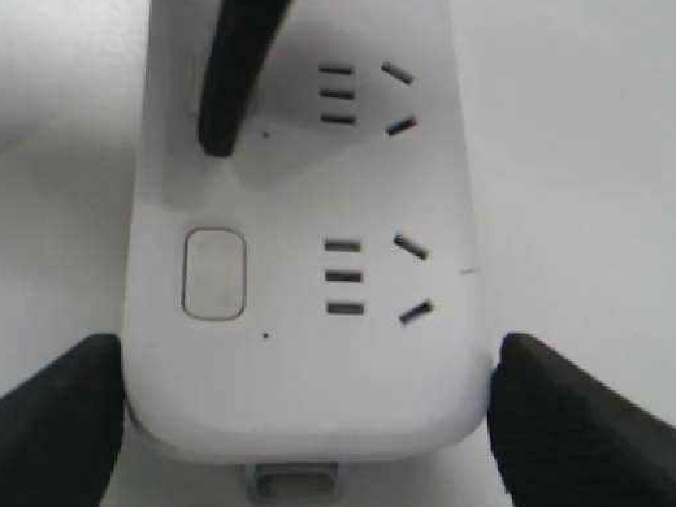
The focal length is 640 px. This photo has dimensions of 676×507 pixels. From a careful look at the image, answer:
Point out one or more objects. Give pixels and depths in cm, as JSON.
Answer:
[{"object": "end switch", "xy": [213, 274], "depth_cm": 11.5}, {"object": "power strip", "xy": [297, 369], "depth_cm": 11.3}]

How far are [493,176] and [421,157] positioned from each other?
0.05 metres

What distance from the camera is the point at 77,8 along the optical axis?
16.1 centimetres

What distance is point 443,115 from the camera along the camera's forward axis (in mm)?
135

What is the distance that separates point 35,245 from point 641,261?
152 millimetres

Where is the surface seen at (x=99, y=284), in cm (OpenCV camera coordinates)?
(-5.3, 0.7, 14.0)

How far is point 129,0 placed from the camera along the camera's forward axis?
165 millimetres

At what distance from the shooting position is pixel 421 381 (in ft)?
0.38

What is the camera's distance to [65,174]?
0.479 ft

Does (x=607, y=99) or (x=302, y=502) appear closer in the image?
(x=302, y=502)

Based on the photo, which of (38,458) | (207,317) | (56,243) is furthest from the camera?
(56,243)

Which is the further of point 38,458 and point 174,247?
point 174,247

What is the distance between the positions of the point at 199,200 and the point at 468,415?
6.3 centimetres

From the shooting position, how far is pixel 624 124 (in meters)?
0.19

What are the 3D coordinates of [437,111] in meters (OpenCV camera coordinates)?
(0.021, -0.030, 0.135)

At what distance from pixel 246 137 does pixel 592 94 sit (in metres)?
0.12

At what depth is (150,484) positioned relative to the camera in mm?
129

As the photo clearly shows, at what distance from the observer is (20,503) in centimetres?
7.7
